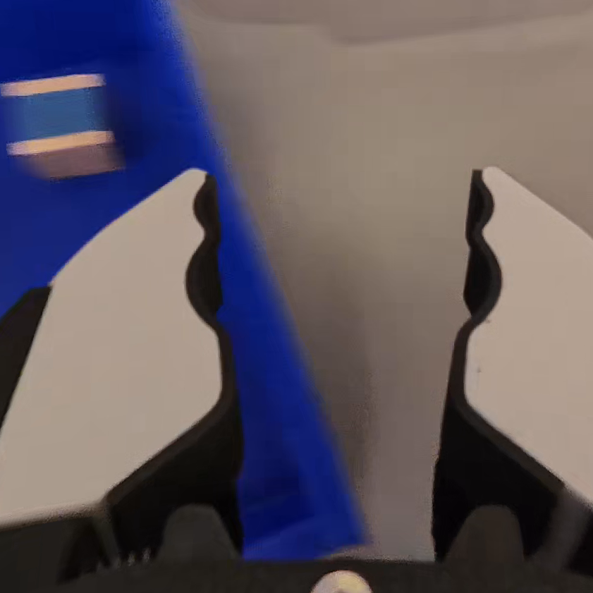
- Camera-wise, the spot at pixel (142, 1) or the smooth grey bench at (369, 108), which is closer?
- The spot at pixel (142, 1), by the look of it.
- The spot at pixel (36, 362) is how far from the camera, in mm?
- It's roughly 83 mm from the lens.
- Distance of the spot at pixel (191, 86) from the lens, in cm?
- The depth is 22.6 cm.
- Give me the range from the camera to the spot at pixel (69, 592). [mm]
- Its depth is about 57 mm.
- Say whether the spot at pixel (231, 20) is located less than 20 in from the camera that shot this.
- Yes
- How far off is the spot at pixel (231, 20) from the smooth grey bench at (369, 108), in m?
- About 0.104 m, straight-line.
